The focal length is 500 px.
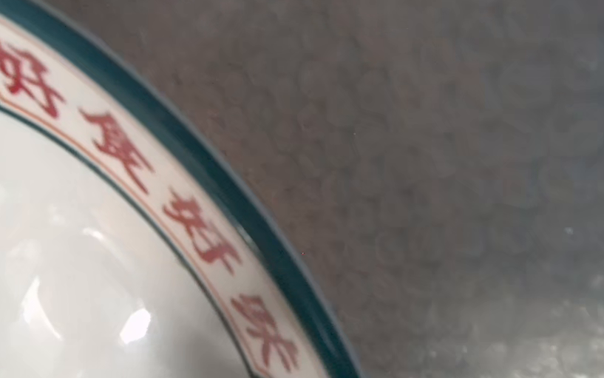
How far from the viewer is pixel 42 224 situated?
0.097m

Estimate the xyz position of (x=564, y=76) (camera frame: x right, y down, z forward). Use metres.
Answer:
(0.054, -0.022, 0.111)

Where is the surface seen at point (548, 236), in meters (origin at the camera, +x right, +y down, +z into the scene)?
(0.056, 0.010, 0.121)

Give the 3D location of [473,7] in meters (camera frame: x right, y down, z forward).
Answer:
(0.037, -0.037, 0.117)

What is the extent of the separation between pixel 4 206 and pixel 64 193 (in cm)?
1.8

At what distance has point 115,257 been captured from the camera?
9.8 cm

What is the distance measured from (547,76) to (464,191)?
0.100 feet

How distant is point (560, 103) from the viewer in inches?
4.45

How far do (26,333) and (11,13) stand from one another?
0.084 m

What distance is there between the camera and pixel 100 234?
9.5cm

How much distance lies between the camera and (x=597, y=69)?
4.26 inches

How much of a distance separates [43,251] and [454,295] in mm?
104

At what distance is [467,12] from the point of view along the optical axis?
118 mm

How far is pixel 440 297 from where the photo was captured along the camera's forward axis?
14.1cm

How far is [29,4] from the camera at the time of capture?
0.061m

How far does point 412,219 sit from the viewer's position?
0.140 m

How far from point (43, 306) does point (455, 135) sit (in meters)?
0.106
